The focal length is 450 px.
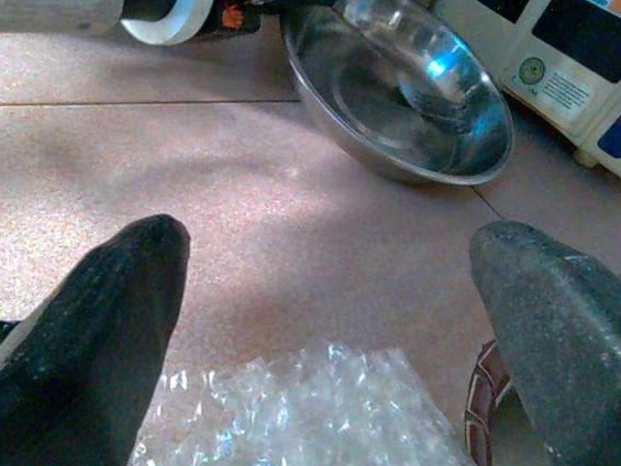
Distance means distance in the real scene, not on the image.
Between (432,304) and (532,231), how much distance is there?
0.12 metres

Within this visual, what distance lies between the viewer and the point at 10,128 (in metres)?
0.20

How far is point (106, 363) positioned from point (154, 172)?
0.529 feet

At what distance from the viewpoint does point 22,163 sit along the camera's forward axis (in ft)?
0.63

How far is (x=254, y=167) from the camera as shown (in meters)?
0.23

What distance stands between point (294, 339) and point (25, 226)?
0.11m

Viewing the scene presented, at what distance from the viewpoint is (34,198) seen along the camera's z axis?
0.18 meters

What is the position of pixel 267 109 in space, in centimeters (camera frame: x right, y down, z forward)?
(-2.7, -7.7, 26.8)

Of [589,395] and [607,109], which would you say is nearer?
[589,395]

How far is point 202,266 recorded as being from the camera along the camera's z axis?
0.18 m

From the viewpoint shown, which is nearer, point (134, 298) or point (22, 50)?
point (134, 298)

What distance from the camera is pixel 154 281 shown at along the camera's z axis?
7.8cm

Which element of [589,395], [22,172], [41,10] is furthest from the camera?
[22,172]

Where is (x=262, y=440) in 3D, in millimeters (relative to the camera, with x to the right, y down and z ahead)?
(-12, 50, 106)

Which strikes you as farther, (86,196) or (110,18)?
(86,196)

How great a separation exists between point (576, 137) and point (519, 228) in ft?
0.88

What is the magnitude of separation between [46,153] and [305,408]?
6.63 inches

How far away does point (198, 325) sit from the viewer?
0.16 meters

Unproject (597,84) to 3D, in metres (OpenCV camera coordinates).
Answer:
(0.191, -0.099, 0.287)

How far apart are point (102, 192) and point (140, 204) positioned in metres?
0.02

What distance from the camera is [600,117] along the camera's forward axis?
0.29 meters

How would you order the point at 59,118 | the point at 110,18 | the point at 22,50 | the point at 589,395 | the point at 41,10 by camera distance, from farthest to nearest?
the point at 22,50 → the point at 59,118 → the point at 110,18 → the point at 41,10 → the point at 589,395

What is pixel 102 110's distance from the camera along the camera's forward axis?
0.750 ft
